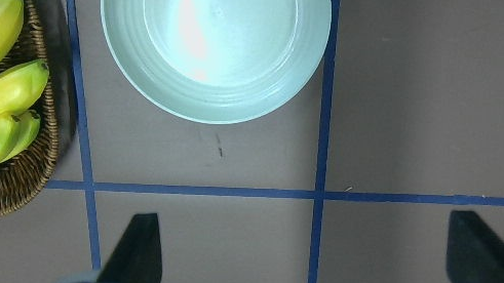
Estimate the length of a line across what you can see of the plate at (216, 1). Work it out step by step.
Actual span ≈ 19.6 cm
Edge pixels: (101, 7), (331, 7)
Span in pixels = 331 - 101 = 230 px
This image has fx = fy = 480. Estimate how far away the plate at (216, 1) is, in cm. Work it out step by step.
Distance from the camera = focal length · actual span / span in pixels = 480 · 19.6 / 230 = 40.9 cm
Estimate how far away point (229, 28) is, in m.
0.43
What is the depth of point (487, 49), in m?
0.44
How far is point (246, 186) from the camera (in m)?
0.49
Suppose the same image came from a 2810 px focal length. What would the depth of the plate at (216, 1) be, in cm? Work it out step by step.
Distance from the camera = focal length · actual span / span in pixels = 2810 · 19.6 / 230 = 239.5 cm
